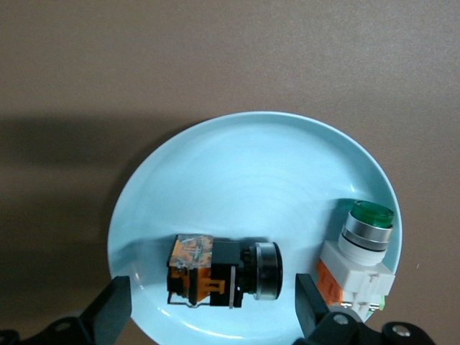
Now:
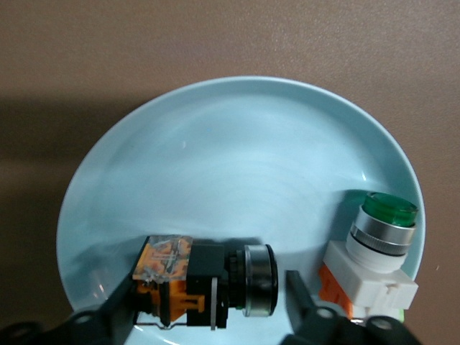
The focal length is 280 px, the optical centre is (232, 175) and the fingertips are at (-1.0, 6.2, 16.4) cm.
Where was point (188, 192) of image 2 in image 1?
[210, 199]
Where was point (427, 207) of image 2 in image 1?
[405, 213]
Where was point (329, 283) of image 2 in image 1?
[325, 275]
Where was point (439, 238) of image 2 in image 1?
[417, 240]
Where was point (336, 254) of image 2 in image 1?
[330, 251]
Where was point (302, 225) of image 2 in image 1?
[302, 227]
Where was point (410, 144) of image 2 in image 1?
[390, 162]
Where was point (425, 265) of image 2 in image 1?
[405, 262]
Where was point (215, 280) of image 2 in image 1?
[233, 268]
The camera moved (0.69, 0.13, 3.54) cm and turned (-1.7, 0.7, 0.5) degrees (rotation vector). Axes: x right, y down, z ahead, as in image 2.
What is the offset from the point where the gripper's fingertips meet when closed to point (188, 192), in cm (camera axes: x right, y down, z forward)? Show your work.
Match in image 1: (210, 199)
Lens distortion: small
With the camera's turn undone = (210, 199) rotated by (1.7, -0.7, -0.5) degrees = (207, 191)
Shift in x = 207 - 188 = 19 px
Pixels from centre = 207 - 232 = -25 px
Depth = (focal length * move right - pixels from centre * move ahead) / shift = (280 * 0.69 - (-25) * 3.54) / 19 = (193.2 - (-88.5)) / 19 = 281.7 / 19 = 14.8 cm
Right of the camera = (x - centre x) * depth / focal length = (188 - 232) * 14.8 / 280 = -2.3 cm
Down from the camera = (y - centre y) * depth / focal length = (192 - 175) * 14.8 / 280 = 0.9 cm
From the fingertips = (right, down, depth) - fingertips = (-2.3, 0.9, 14.8) - (-1.0, 6.2, 16.4) = (-1.3, -5.3, -1.6) cm
Between the fingers? no
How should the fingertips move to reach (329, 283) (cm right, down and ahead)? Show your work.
Match in image 1: (325, 275)
Lens distortion: small
With the camera's turn undone = (325, 275) rotated by (1.7, -0.7, -0.5) degrees = (321, 265)
Shift in y = 265 - 283 = -18 px
Pixels from centre = 265 - 175 = 90 px
Depth = (focal length * move down - pixels from centre * move ahead) / shift = (280 * 0.13 - 90 * 3.54) / (-18) = (36.4 - 318.6) / (-18) = -282.2 / (-18) = 15.7 cm
Right of the camera = (x - centre x) * depth / focal length = (329 - 232) * 15.7 / 280 = 5.4 cm
Down from the camera = (y - centre y) * depth / focal length = (283 - 175) * 15.7 / 280 = 6.1 cm
From the fingertips = (right, down, depth) - fingertips = (5.4, 6.1, 15.7) - (-1.0, 6.2, 16.4) = (6.4, -0.1, -0.7) cm
Between the fingers? no
